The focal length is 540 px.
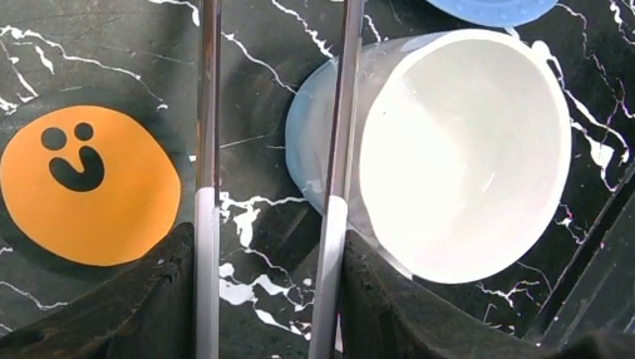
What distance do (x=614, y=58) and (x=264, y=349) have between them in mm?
260

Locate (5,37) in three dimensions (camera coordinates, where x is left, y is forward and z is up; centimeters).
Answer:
(12.3, 20.4, 5.6)

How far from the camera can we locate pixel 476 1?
0.872ft

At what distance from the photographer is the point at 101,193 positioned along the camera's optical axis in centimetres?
22.6

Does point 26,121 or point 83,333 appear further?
point 26,121

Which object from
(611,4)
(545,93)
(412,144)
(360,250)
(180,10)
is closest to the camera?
(360,250)

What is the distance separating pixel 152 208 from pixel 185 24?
8.2 centimetres

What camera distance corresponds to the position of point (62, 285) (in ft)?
0.747

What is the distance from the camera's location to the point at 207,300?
0.421ft

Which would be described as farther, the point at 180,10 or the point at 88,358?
the point at 180,10

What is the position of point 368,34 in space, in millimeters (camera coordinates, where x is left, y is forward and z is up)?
(-24, 264, 70)

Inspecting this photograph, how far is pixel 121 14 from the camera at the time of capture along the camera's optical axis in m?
0.219

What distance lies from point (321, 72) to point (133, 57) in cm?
8.2

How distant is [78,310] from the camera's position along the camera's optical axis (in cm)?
8.5

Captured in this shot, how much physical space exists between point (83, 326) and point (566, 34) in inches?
12.16

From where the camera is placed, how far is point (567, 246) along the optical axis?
0.339 m

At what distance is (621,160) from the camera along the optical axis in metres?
0.344

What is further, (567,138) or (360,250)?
(567,138)

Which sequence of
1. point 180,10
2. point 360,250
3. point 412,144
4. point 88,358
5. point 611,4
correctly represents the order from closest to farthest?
point 88,358 → point 360,250 → point 180,10 → point 412,144 → point 611,4

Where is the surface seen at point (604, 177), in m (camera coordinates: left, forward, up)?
(-0.173, 0.341, 0.001)

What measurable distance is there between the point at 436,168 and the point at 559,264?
140 mm

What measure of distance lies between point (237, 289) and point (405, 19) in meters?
0.156

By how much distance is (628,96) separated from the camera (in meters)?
0.338
